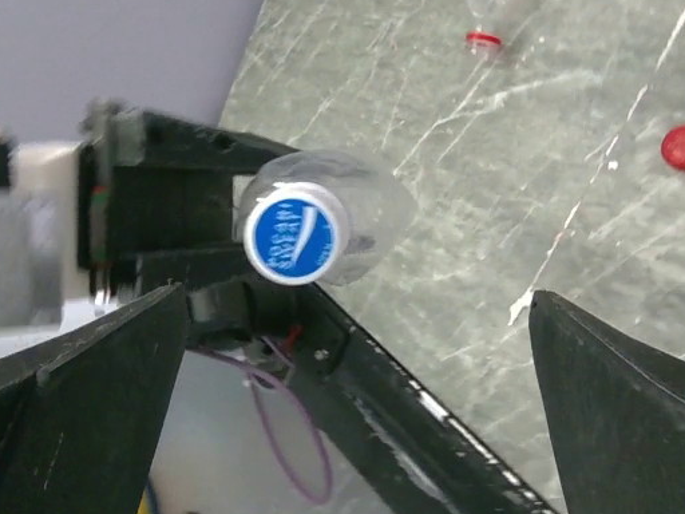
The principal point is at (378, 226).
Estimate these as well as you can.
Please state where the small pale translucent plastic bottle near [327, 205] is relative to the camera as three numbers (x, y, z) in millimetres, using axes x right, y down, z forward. (-16, -6, 177)
